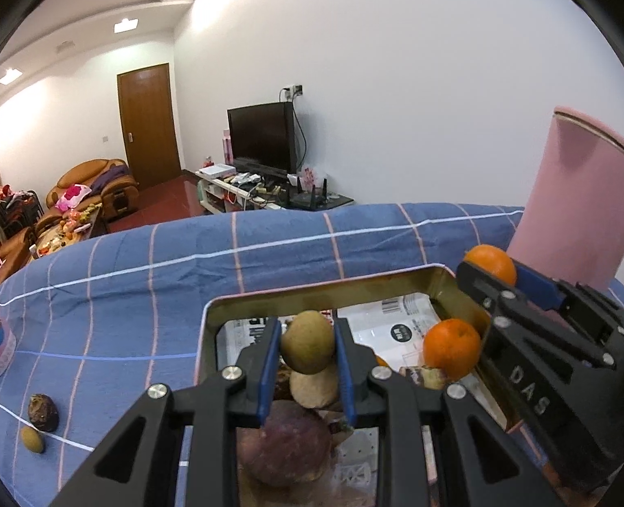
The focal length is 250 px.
Which one's further back, pixel (506, 159) or pixel (117, 135)? That would be pixel (117, 135).
pixel (421, 205) further than 40 cm from cam no
Measure the straight-line distance from pixel (198, 319) to pixel (168, 166). Roughly 432.6 cm.
What's the camera depth reading for pixel (168, 166)? About 351.9 cm from the camera.
Relative to the camera, is pixel (198, 319) nearer than pixel (159, 220)? yes
Is pixel (296, 470) less than 4.5 cm away from where the picture was taken? no
